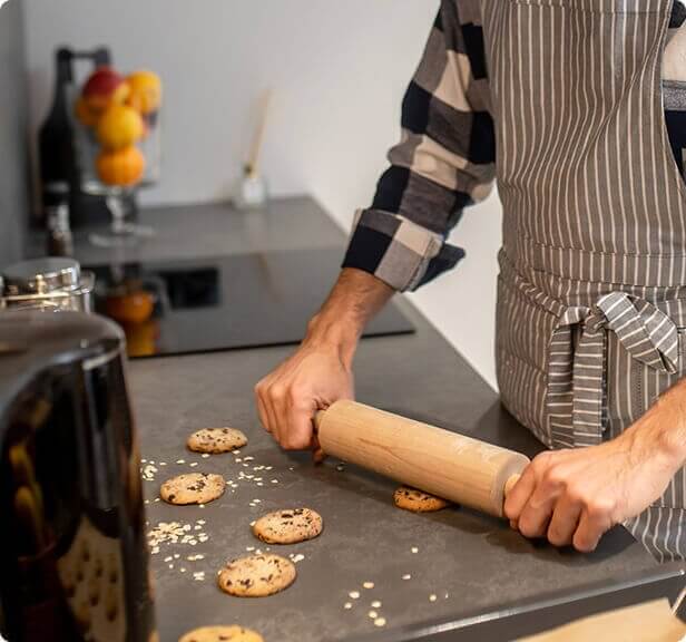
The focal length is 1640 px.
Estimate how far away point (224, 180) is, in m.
2.992
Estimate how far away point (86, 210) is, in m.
2.840
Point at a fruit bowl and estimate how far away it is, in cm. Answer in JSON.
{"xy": [117, 145], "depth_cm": 270.5}
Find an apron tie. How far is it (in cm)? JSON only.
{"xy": [590, 360], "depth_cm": 180.8}
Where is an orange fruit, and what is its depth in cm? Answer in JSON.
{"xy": [120, 166], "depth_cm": 271.5}
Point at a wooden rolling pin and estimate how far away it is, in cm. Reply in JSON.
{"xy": [420, 456], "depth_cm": 168.6}
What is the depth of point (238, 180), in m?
2.970
